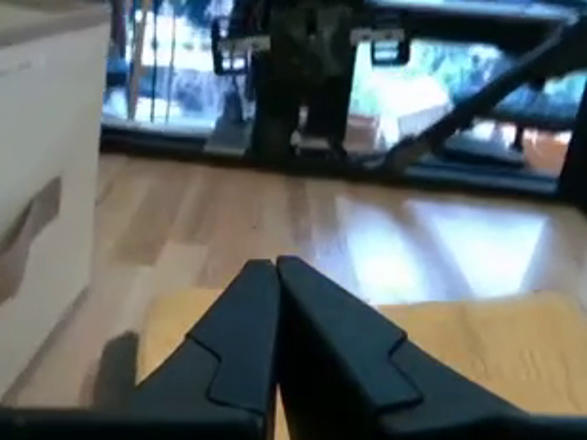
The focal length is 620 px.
In this image, the depth of pixel (364, 31) is roughly 578 millimeters.
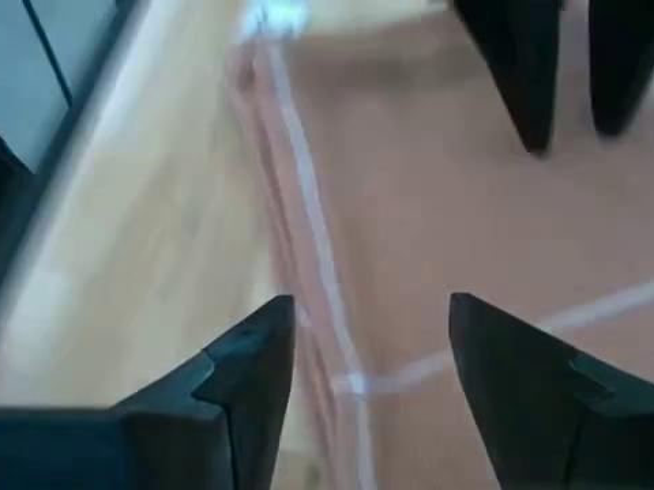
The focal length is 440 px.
In this image, the depth of pixel (175, 289) is roughly 182 millimeters.
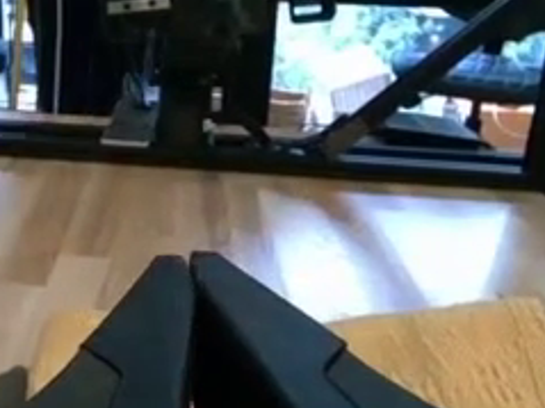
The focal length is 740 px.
In this image, the depth of pixel (188, 368) is roughly 76 millimeters.
